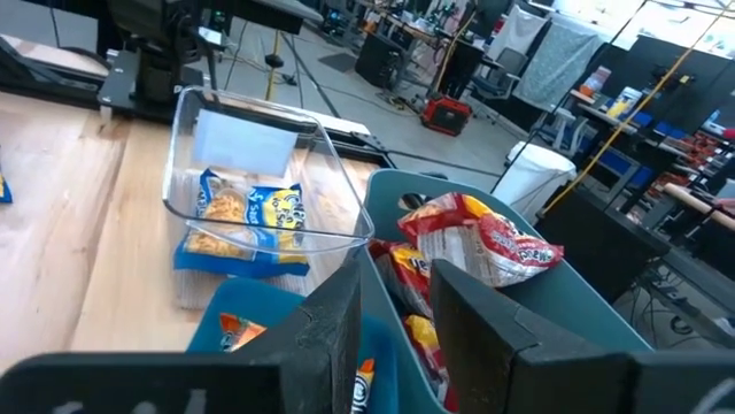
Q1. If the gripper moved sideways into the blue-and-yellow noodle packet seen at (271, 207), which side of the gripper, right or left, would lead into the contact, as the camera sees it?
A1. left

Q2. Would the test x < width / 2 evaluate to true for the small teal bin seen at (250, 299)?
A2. yes

